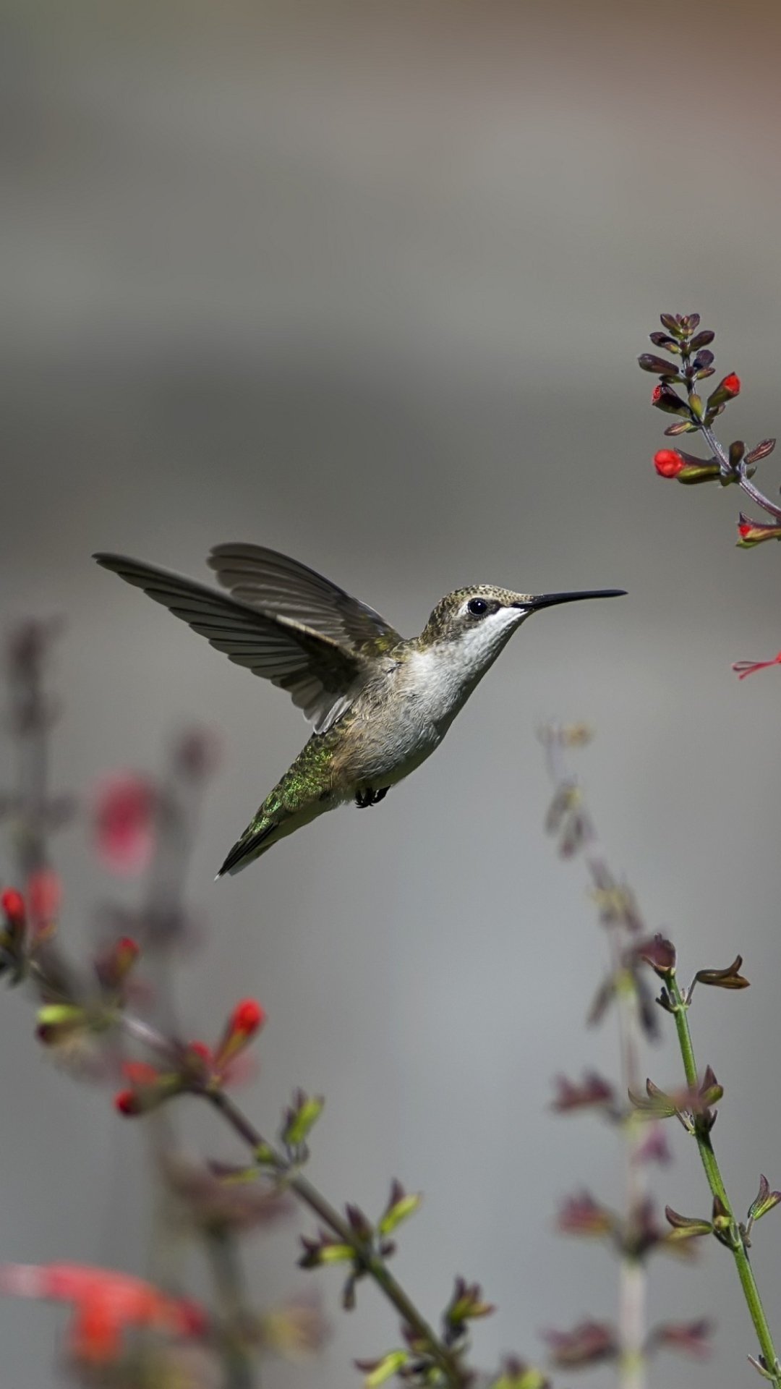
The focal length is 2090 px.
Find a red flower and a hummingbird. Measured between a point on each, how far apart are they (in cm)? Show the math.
Red flower: pixel (125, 822), depth ~ 34.4 cm
Hummingbird: pixel (340, 670), depth ~ 33.5 cm
Offset across the image ~ 4.4 cm
Depth offset = 34.4 - 33.5 = 0.9 cm
Distance = sqrt(offset across the image**2 + depth offset**2) = sqrt(4.4**2 + 0.9**2) = 4.5 cm
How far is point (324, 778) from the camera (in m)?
0.335
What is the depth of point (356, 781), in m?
0.326
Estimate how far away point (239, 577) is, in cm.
32.1
